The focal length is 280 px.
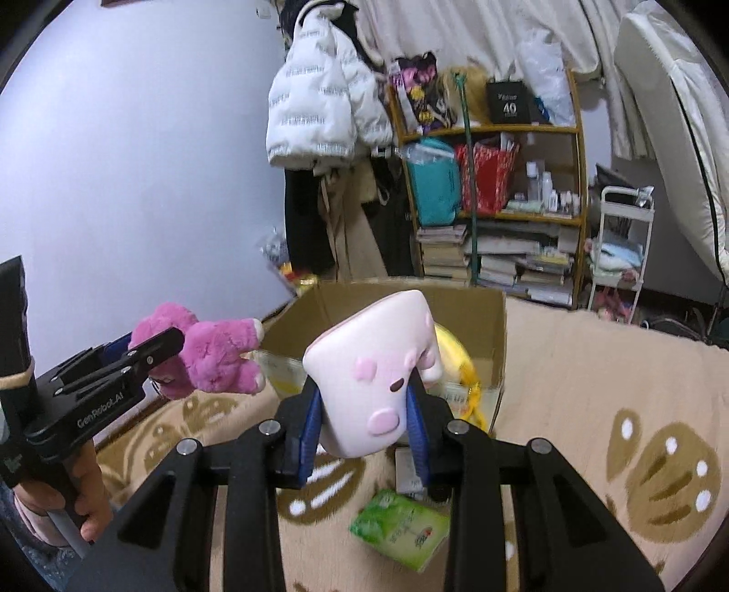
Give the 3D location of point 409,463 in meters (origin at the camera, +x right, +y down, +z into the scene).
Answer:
(0.046, 0.164, 0.250)

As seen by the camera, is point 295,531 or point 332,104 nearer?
point 295,531

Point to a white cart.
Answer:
(619, 246)

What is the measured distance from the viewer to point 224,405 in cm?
38.8

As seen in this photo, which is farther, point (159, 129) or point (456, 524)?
point (159, 129)

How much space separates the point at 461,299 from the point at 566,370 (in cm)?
18.2

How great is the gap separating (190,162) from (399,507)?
50.87 inches

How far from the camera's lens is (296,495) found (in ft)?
0.78

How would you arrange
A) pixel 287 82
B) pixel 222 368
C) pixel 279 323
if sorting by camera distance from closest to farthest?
pixel 222 368 → pixel 279 323 → pixel 287 82

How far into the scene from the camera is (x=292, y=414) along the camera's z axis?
8.7cm

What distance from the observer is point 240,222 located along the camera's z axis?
1150 millimetres

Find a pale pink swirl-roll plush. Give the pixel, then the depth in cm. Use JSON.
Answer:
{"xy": [377, 364], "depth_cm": 10.7}

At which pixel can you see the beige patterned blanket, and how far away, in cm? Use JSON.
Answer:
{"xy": [592, 364], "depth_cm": 28.4}

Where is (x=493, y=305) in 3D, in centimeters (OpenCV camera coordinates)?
(14.8, 0.4, 29.7)

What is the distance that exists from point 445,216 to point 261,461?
1.07 metres

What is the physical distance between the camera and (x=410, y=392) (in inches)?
4.02

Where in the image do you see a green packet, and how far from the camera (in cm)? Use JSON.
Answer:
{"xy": [401, 530], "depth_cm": 16.8}

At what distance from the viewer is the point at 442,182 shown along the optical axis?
36.30 inches

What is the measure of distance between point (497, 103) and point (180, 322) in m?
1.06

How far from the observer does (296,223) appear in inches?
42.84

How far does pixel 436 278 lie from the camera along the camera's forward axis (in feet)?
3.90
